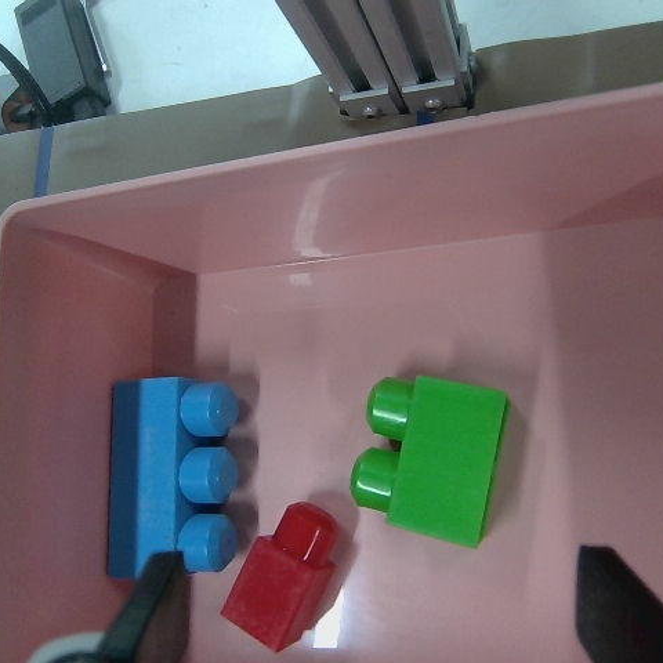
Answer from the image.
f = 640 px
The longest side of the red brick is approximately six centimetres.
The real width of the red brick is roughly four centimetres.
